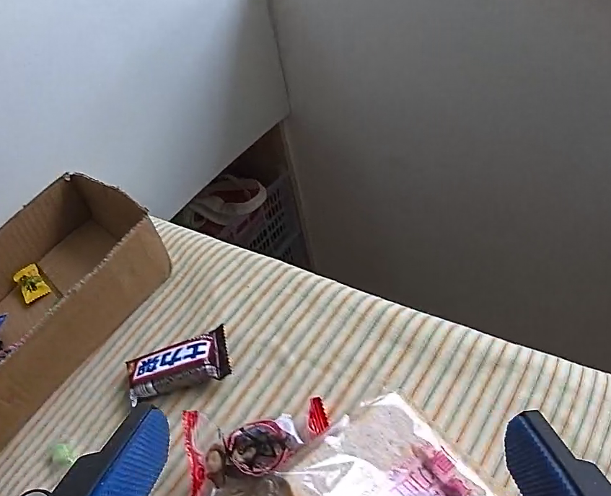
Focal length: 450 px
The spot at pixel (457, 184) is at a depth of 69.3 cm.
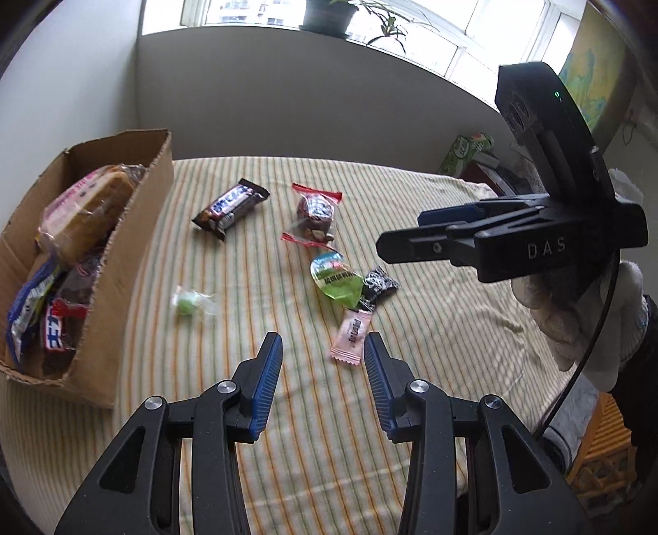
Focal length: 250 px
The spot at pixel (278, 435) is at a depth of 13.1 cm.
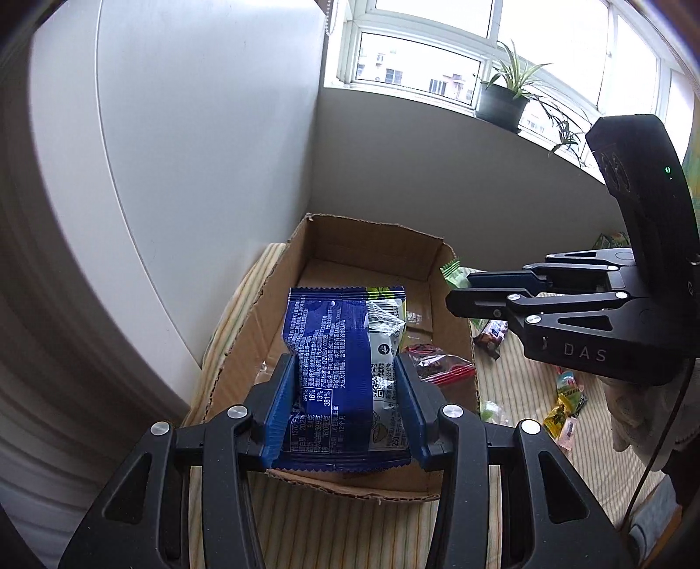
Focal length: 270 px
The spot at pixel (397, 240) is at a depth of 29.9 cm.
